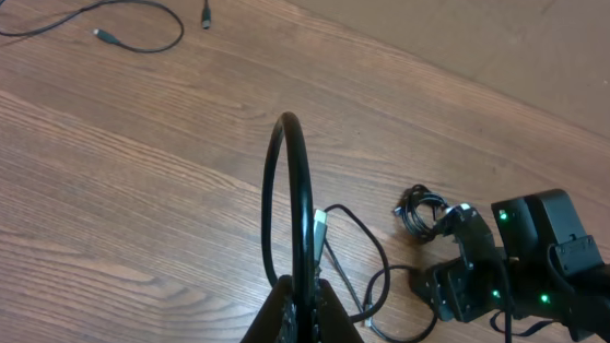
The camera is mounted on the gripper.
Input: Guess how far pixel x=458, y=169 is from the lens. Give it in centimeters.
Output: 62.1 cm.
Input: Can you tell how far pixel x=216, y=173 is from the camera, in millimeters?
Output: 514 mm.
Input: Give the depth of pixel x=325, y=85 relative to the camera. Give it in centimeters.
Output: 62.2 cm.
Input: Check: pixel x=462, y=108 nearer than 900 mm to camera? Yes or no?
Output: Yes.
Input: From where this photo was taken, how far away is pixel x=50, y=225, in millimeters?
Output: 438 mm.
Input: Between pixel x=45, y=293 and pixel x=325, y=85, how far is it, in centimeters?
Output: 49.2 cm.
